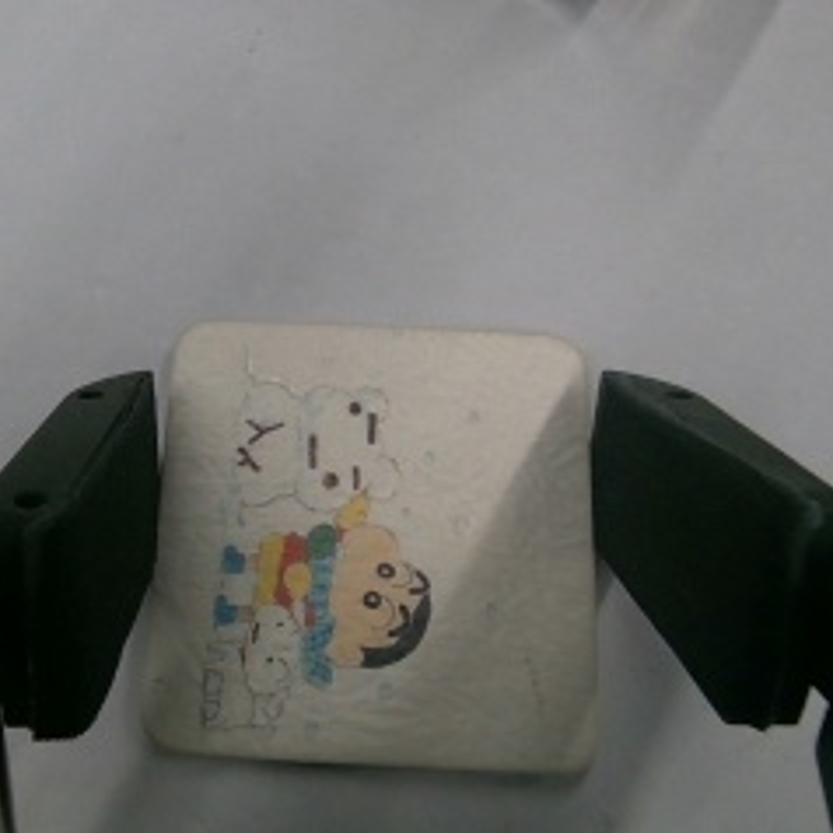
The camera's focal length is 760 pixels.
[request] Grasp planning: width of the square cartoon card?
Options: 0.083 m | 0.051 m | 0.134 m | 0.216 m
[reply] 0.051 m
[request] What distance separates the square cartoon card from the camera?
Options: 0.088 m | 0.150 m | 0.052 m | 0.255 m
[reply] 0.088 m
